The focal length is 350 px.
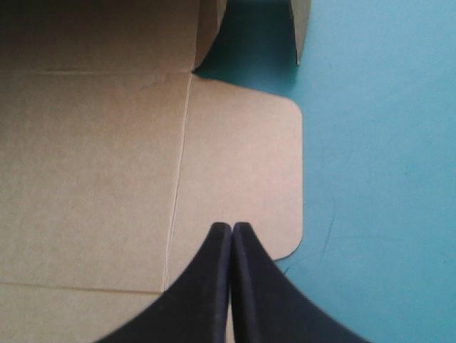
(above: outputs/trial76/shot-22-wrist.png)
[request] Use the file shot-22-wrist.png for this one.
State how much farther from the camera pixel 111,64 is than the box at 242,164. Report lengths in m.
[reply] 0.052 m behind.
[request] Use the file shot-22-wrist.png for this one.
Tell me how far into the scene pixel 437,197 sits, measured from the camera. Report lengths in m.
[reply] It's 0.254 m away.
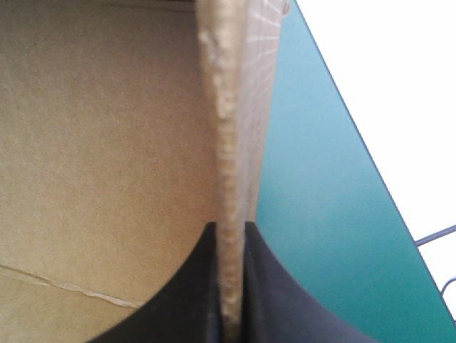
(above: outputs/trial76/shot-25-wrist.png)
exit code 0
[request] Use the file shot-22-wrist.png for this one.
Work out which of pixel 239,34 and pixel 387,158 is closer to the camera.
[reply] Pixel 387,158 is the nearer one.
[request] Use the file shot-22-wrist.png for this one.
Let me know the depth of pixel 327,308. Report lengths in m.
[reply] 0.236 m from the camera.
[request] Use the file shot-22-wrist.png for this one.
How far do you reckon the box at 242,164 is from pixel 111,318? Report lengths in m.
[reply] It's about 0.144 m.
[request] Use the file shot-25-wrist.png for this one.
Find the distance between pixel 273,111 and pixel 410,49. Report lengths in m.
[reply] About 0.134 m.
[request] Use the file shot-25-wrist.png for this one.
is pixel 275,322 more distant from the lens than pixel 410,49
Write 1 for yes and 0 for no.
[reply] 0
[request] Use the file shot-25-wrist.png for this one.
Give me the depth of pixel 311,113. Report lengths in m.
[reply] Around 0.310 m.
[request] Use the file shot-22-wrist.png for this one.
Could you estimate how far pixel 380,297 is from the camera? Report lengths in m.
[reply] It's 0.235 m away.
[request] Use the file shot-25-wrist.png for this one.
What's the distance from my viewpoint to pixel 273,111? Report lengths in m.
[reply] About 0.309 m from the camera.
